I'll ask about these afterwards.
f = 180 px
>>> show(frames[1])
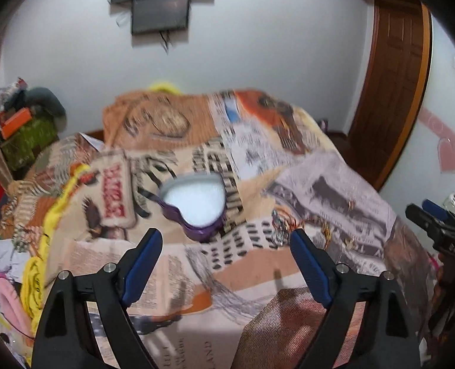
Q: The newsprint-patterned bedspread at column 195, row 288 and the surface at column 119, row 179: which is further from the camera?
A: the surface at column 119, row 179
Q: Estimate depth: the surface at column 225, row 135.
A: roughly 448 millimetres
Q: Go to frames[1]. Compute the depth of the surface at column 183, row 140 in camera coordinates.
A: roughly 538 millimetres
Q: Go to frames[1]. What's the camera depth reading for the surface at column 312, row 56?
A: roughly 1217 millimetres
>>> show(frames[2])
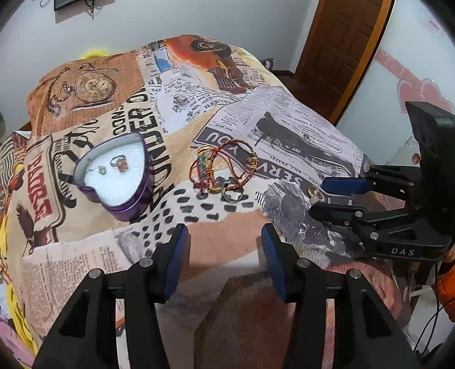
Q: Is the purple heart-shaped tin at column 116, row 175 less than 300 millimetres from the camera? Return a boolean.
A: true
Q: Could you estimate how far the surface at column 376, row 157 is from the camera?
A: roughly 875 millimetres
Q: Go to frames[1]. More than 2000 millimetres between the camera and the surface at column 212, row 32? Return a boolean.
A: false
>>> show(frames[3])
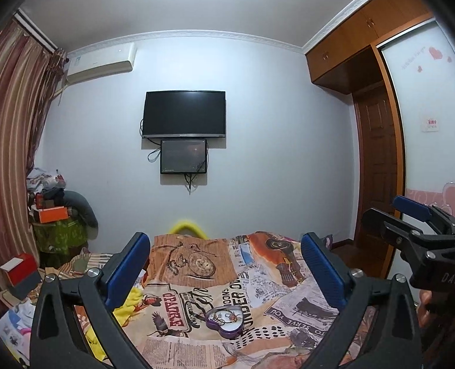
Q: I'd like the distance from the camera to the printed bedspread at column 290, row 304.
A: roughly 396 millimetres
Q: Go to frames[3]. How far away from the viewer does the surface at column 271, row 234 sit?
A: roughly 1015 millimetres
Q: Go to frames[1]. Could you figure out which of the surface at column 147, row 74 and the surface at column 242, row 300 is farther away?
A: the surface at column 147, row 74
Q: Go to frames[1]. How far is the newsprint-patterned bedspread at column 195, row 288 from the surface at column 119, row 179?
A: roughly 230 millimetres
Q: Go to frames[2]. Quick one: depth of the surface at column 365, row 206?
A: roughly 182 millimetres
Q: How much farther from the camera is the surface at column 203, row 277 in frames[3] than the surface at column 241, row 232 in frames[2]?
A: 536 millimetres
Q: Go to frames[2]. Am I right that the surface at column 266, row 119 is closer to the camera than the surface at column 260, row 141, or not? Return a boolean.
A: false
